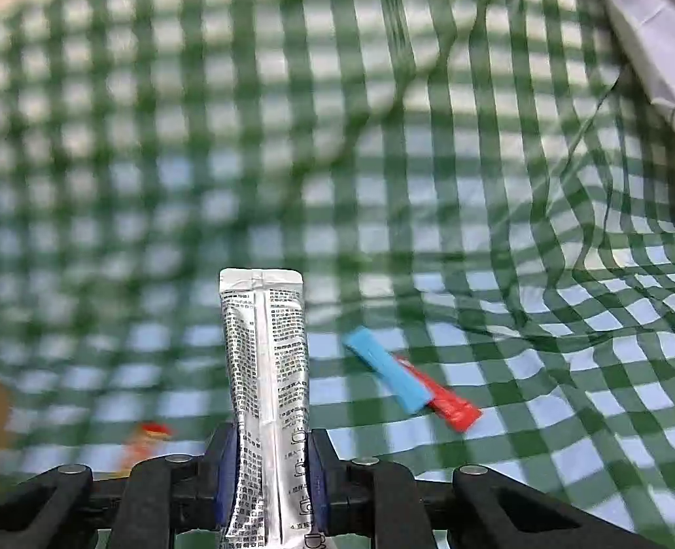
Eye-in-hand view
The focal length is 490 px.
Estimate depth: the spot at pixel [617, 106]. 22.9 inches
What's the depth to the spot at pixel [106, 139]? 20.4 inches
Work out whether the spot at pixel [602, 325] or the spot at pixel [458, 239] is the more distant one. the spot at pixel [458, 239]
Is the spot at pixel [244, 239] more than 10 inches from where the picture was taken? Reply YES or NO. YES
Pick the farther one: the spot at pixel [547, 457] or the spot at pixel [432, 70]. the spot at pixel [432, 70]
